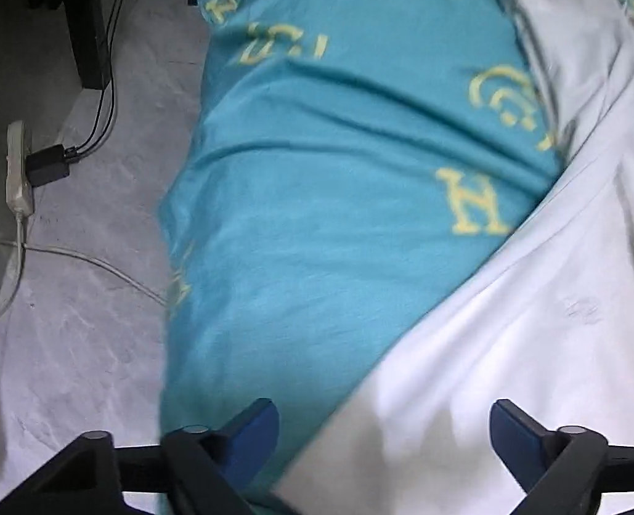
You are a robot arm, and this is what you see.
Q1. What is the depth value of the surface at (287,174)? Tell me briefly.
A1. Close to 27.5 cm.

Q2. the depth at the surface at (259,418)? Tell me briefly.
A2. Roughly 12.4 cm.

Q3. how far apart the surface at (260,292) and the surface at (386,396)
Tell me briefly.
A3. Best guess: 8.5 cm.

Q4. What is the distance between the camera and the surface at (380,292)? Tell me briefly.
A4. Roughly 24.3 cm.

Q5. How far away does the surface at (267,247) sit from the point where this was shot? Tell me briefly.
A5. Maybe 25.6 cm.

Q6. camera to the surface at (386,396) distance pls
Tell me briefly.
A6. The depth is 21.7 cm.

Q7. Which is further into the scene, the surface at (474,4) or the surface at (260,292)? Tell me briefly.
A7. The surface at (474,4) is further.

